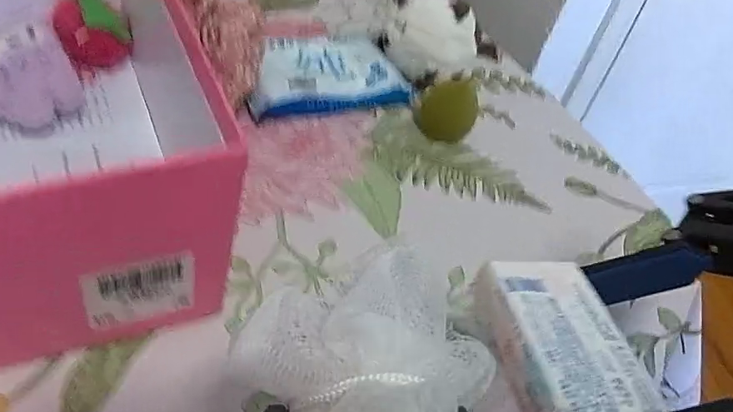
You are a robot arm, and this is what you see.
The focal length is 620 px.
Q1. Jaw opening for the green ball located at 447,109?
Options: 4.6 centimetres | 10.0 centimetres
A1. 4.6 centimetres

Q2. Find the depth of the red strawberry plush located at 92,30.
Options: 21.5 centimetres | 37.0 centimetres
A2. 37.0 centimetres

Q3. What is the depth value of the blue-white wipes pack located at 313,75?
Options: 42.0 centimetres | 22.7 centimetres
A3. 42.0 centimetres

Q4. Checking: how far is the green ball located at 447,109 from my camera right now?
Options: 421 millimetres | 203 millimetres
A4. 421 millimetres

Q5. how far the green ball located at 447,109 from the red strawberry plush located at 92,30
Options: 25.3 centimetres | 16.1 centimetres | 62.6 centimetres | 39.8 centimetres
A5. 25.3 centimetres

